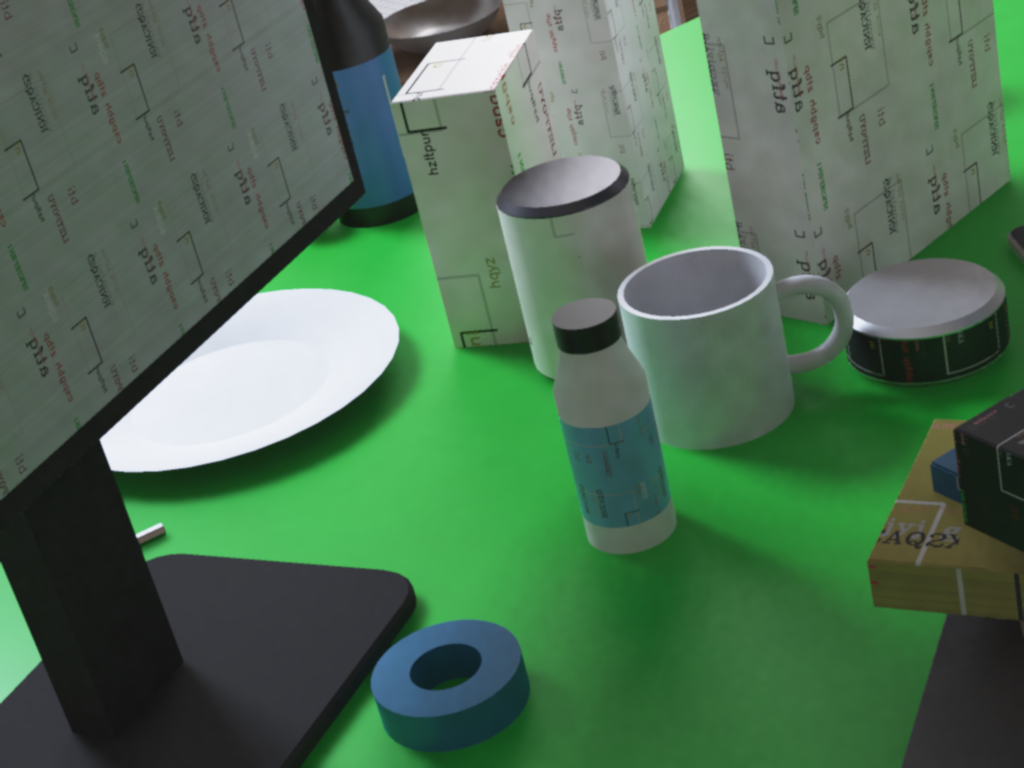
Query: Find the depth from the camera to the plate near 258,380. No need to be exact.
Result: It's about 1111mm away.
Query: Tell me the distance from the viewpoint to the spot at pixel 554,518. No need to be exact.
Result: Estimated at 910mm.
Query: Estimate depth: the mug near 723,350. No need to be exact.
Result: Depth: 908mm.
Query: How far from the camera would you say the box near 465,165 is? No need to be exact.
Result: Approximately 1034mm.
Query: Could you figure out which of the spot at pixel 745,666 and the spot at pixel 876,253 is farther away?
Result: The spot at pixel 876,253 is farther.
